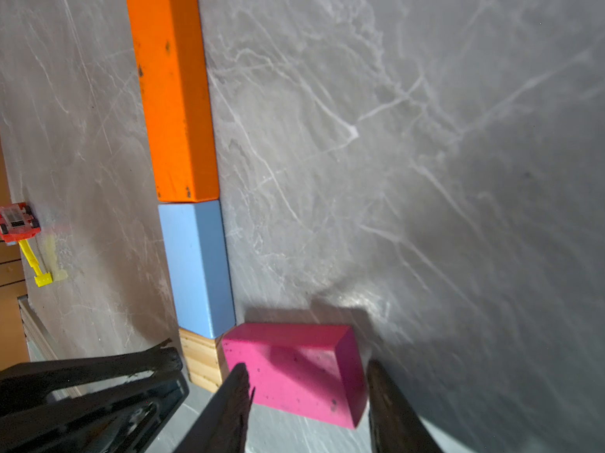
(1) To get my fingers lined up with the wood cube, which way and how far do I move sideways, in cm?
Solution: 5.4 centimetres to the left.
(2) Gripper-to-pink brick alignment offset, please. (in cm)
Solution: 0.4 centimetres to the left, then 0.0 centimetres up.
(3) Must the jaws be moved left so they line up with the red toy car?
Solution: Yes.
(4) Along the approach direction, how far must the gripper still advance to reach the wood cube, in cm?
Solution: 2.7 centimetres.
